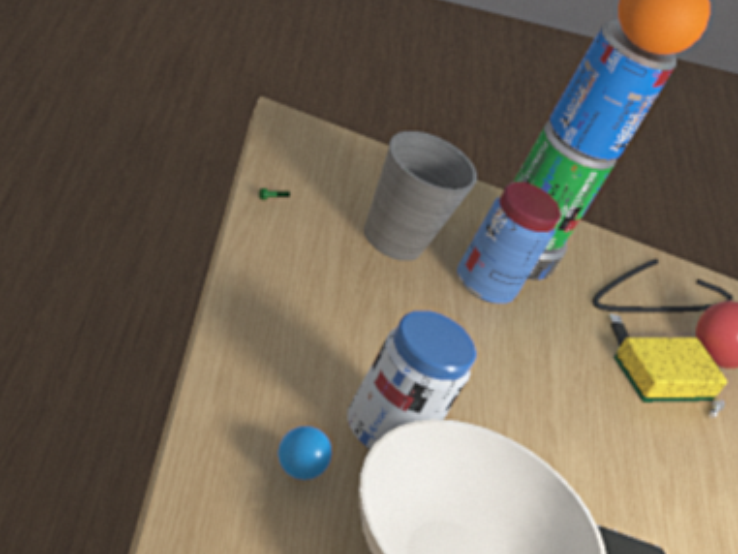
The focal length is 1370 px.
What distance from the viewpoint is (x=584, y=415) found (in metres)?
1.218

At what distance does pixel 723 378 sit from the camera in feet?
4.253

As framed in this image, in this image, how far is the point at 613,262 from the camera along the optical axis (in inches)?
56.45

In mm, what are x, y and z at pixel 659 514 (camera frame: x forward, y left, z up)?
(1156, -244, -199)

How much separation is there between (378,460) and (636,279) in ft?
1.677

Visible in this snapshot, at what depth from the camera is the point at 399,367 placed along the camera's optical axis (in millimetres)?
1027

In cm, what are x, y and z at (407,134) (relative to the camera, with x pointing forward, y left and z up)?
(127.3, -3.6, 13.2)

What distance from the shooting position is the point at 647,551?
1102 mm

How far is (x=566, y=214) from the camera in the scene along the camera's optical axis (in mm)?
1298

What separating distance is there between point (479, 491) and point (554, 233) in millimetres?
335

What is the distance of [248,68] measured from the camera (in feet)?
9.634

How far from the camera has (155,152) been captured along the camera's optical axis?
2.577 m

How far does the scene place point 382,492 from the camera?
40.07 inches

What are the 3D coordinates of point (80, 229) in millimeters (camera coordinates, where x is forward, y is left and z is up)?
(2323, 490, 81)
